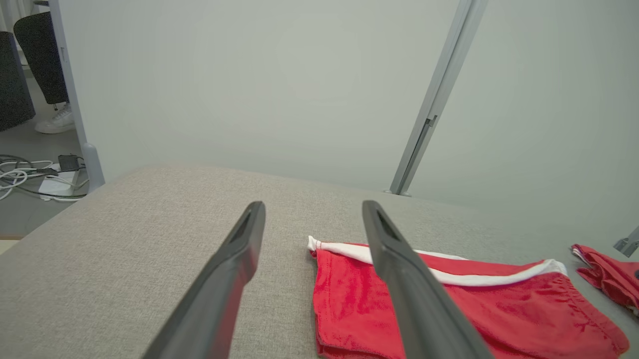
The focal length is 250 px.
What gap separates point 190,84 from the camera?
59.9 cm

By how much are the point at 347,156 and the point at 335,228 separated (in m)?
0.39

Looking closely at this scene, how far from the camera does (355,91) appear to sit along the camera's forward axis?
2.072 feet

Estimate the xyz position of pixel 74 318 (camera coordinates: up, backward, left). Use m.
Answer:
(-0.121, -0.193, 0.203)

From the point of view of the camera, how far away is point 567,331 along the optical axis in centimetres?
21.1

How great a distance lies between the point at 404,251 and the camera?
0.250 ft

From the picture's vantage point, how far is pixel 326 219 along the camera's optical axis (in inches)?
14.48

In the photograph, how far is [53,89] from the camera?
1.19 meters

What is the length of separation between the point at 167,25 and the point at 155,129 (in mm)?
265

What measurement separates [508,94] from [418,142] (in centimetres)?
26.4

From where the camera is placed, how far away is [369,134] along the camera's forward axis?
0.69 m

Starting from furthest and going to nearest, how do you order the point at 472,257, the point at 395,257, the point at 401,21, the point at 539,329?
the point at 401,21 > the point at 472,257 > the point at 539,329 > the point at 395,257

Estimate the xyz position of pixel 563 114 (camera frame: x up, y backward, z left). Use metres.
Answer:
(0.170, -0.663, -0.696)

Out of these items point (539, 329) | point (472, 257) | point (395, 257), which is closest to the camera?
point (395, 257)

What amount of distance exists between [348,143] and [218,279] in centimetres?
65.0

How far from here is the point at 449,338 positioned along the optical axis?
0.177 feet

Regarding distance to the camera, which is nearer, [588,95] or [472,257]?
[472,257]

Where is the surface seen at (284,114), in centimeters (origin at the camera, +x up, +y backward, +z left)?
(15.7, -65.2, 8.8)

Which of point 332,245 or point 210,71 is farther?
point 210,71

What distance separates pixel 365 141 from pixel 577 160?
2.224 ft

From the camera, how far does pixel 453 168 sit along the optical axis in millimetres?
751

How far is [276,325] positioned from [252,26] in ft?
1.91

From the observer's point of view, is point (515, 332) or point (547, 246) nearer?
point (515, 332)
